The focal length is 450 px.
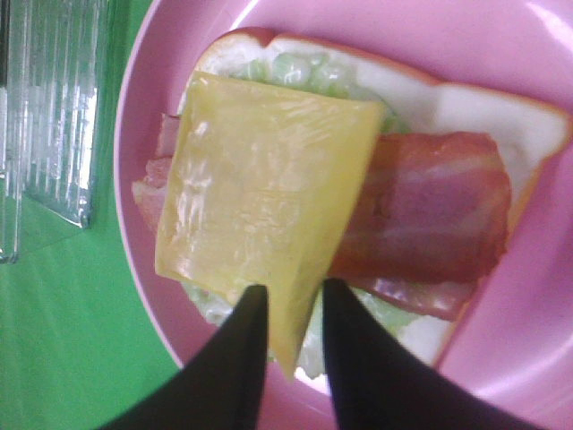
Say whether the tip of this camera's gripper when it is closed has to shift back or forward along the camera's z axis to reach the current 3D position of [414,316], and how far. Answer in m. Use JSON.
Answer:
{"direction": "forward", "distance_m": 0.024}

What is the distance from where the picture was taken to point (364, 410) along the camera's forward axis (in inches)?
2.77

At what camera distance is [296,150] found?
0.131 m

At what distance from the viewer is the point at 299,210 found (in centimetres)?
13.0

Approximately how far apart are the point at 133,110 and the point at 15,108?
148 mm

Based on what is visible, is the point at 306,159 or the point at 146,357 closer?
the point at 306,159

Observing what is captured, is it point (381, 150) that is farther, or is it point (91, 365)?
point (91, 365)

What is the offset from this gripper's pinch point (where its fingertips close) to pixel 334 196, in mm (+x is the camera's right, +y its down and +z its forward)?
(13, -32, 5)

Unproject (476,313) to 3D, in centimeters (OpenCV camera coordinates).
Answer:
(6.5, 3.9, 15.3)

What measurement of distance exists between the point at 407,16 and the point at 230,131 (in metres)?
0.070

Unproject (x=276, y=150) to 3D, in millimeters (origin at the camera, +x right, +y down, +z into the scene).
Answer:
(-3, -15, 135)

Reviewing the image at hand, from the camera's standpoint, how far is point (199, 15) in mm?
179

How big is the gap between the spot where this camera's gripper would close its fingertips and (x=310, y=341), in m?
0.049

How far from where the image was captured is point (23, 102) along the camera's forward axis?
28.4 centimetres

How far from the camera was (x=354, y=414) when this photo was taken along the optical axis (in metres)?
0.080

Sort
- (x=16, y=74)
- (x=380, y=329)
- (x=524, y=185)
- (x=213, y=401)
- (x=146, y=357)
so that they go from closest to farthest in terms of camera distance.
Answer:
(x=213, y=401) < (x=380, y=329) < (x=524, y=185) < (x=146, y=357) < (x=16, y=74)

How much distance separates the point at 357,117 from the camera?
0.125m

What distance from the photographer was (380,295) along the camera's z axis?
14.2 centimetres

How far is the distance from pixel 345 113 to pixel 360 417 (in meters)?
0.080

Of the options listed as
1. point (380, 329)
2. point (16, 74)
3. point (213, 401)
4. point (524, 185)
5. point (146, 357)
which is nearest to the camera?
point (213, 401)

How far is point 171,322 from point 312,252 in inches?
3.87

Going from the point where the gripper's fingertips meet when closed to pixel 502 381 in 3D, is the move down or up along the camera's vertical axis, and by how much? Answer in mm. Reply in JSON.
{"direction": "down", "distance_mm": 29}

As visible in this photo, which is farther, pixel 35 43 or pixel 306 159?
pixel 35 43

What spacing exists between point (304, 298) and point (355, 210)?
3.1 centimetres

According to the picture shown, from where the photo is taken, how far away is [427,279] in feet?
0.431

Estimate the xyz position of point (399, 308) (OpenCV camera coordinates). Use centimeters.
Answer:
(3.6, 3.5, 14.3)

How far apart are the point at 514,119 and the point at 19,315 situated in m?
0.347
